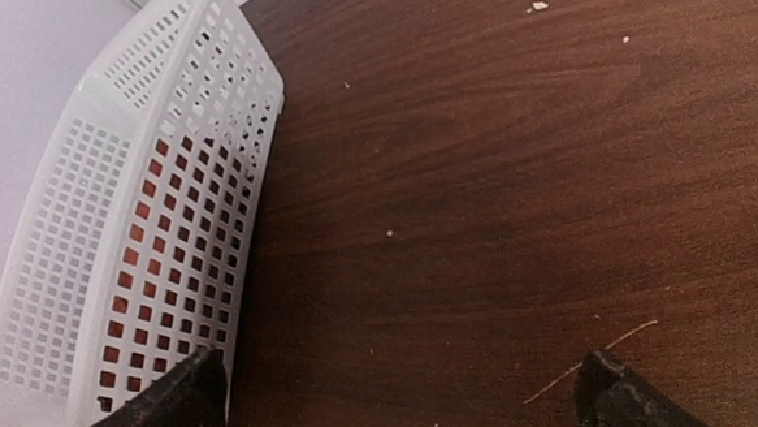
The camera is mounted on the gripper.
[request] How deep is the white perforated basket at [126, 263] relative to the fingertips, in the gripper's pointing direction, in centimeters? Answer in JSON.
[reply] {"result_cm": 6}
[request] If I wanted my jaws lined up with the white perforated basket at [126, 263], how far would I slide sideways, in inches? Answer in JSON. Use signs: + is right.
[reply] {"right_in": -4}
